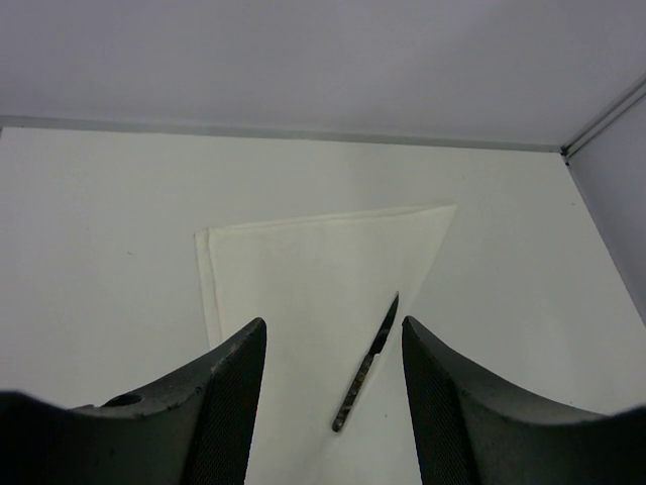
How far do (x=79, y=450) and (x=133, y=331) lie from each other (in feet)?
1.747

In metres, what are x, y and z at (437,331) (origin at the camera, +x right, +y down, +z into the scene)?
(0.027, 0.022, 0.099)

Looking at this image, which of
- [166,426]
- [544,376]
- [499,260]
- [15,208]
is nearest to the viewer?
[166,426]

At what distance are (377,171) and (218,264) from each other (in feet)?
1.088

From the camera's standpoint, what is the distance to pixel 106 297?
0.528 meters

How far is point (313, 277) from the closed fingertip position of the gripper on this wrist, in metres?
0.467

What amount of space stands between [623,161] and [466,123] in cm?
35.3

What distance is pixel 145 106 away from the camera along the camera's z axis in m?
0.648

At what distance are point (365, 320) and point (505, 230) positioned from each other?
34.4 cm

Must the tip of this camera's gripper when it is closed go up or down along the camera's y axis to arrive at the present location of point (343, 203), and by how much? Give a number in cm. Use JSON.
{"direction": "up", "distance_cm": 8.8}

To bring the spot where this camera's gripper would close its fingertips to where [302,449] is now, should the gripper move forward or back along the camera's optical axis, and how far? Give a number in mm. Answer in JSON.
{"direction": "forward", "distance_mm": 367}

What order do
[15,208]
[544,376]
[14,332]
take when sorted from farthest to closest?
[544,376], [15,208], [14,332]

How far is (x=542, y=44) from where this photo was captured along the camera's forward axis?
665 millimetres

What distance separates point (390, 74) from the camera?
67.2 cm

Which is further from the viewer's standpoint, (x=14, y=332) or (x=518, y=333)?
(x=518, y=333)

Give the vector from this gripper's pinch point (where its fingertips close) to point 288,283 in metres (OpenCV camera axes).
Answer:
(-0.059, 0.041, 0.451)

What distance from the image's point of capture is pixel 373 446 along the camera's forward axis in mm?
541

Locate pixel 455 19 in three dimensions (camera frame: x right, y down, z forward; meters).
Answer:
(0.194, -0.343, 0.599)

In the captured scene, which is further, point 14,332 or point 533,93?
point 533,93

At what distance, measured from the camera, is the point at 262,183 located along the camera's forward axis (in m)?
0.658

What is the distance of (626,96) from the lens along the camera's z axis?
0.814m

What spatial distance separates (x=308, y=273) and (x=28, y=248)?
1.266 ft

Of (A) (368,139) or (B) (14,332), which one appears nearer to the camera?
(B) (14,332)

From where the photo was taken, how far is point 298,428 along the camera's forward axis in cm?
52.5

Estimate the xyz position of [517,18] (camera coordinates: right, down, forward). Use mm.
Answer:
(295, -353, 612)

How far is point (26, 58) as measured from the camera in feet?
1.822

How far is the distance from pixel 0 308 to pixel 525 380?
2.034 feet
